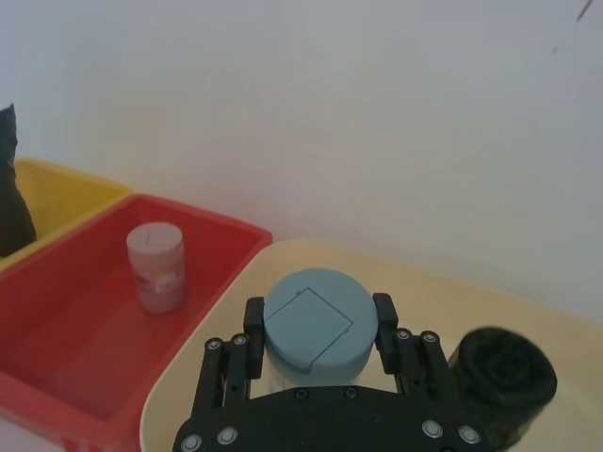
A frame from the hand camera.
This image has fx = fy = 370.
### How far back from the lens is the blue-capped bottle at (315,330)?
Maybe 15.1 cm.

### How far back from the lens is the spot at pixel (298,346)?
Maybe 14.7 cm.

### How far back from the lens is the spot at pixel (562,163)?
Maybe 31.5 cm.

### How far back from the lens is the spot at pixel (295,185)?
Maybe 44.0 cm.

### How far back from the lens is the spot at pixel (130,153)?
Maybe 50.2 cm.

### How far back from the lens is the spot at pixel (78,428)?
Maybe 21.4 cm.

